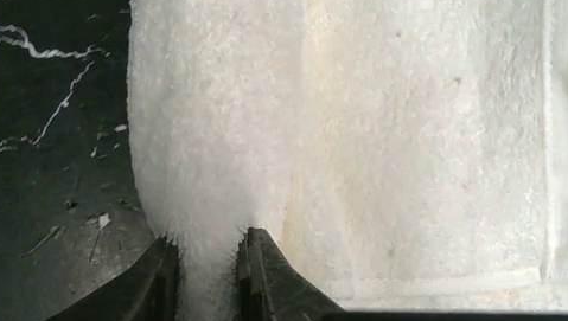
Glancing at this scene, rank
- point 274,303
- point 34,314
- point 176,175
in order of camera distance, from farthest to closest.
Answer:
1. point 34,314
2. point 176,175
3. point 274,303

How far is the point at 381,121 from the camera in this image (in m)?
0.178

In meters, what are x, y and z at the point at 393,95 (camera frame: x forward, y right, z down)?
(0.179, 0.036, -0.022)

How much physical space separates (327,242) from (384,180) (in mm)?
28

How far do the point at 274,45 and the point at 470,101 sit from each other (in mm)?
78

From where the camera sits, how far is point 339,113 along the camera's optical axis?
0.581 feet

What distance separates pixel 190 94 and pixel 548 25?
0.131m

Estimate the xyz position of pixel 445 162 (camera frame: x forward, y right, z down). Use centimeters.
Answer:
(17.8, 5.4, 0.1)

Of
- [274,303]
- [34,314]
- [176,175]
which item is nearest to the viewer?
[274,303]

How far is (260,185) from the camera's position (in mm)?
134

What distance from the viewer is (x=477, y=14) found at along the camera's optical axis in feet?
0.600

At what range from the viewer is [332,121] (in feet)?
0.579

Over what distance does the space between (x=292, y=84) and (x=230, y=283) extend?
5.7 centimetres

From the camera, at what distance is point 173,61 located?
131mm

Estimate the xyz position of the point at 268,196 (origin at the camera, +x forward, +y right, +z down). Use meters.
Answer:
(0.136, -0.004, 0.009)

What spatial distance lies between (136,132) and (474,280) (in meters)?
0.122

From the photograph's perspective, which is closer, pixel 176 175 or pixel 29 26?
pixel 176 175

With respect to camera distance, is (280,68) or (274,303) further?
(280,68)

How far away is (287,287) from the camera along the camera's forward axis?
95 millimetres

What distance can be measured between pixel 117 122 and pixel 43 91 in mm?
30

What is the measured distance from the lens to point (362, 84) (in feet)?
0.585

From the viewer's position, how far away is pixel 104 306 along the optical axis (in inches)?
3.30
